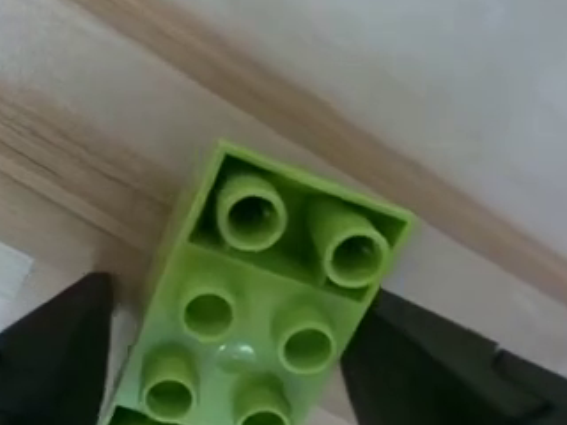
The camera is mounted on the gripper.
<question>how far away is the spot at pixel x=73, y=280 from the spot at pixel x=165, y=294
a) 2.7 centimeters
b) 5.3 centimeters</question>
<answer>a</answer>
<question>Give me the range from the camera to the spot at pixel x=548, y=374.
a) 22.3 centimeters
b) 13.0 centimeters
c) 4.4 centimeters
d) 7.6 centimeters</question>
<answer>d</answer>
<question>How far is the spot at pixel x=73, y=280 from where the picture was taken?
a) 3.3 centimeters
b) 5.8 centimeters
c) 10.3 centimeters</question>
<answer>c</answer>
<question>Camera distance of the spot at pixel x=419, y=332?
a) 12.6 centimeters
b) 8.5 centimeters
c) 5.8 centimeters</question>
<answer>b</answer>
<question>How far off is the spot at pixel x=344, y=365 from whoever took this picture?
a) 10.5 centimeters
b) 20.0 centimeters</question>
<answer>a</answer>
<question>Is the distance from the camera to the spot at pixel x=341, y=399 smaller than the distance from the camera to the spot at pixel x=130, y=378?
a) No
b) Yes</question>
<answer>a</answer>
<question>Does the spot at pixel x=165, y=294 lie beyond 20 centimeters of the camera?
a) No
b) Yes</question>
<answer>a</answer>
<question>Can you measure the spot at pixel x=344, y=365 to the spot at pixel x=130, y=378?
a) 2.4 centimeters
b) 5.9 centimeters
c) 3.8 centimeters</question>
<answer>c</answer>
